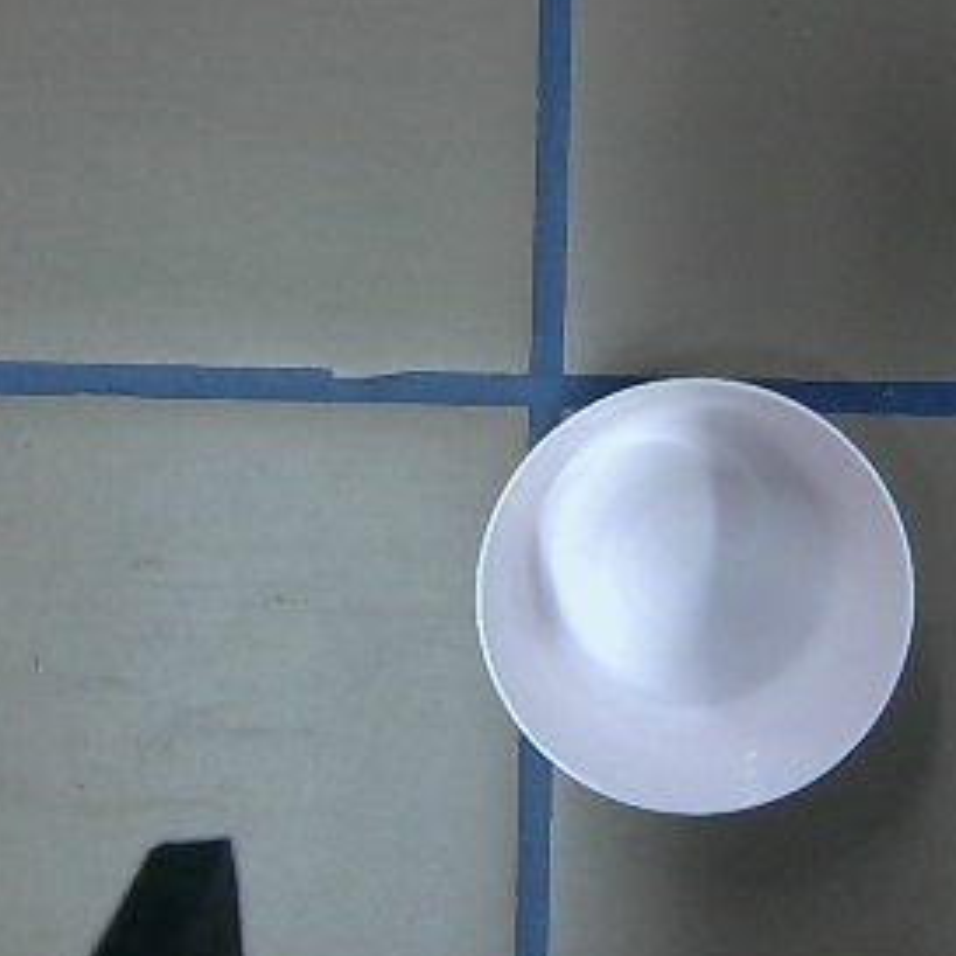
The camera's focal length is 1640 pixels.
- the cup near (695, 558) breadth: 12 cm
